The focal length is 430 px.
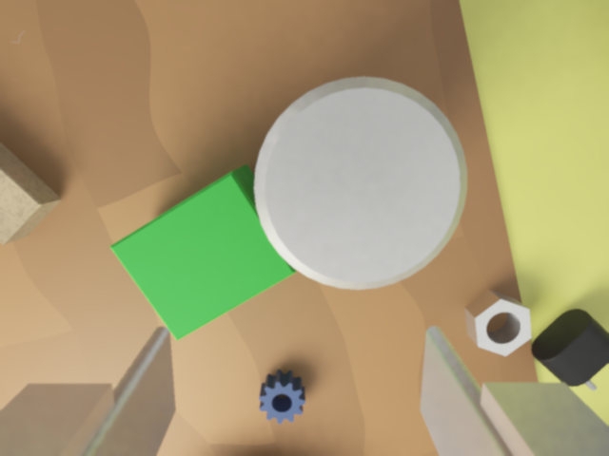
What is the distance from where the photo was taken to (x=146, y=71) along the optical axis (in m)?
0.242

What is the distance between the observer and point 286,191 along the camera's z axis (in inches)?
5.75

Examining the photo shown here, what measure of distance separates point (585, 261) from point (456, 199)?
6.94 inches

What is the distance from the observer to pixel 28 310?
270 mm

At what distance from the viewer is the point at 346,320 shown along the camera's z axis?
0.897ft

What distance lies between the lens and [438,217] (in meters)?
0.148

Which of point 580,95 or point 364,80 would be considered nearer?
point 364,80

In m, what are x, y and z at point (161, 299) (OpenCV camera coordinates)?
(-0.068, 0.034, 0.207)

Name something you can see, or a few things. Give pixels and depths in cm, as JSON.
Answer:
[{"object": "block", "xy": [204, 255], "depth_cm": 20.2}, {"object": "gear", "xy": [282, 404], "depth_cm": 27.7}, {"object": "can", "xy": [361, 182], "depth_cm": 14.6}, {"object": "nut", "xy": [504, 334], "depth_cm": 26.8}, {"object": "charger", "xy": [573, 348], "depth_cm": 25.1}]

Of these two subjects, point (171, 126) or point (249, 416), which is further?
point (249, 416)

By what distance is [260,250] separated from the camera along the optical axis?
0.202 metres

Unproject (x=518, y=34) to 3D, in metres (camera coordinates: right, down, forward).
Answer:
(0.119, -0.108, 0.242)

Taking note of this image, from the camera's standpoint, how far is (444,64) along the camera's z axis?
0.243m

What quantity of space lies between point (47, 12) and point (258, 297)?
19.8cm

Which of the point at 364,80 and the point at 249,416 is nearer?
the point at 364,80

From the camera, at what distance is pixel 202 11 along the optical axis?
0.236m

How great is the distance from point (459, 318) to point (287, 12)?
0.209m

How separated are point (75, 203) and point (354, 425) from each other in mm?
225
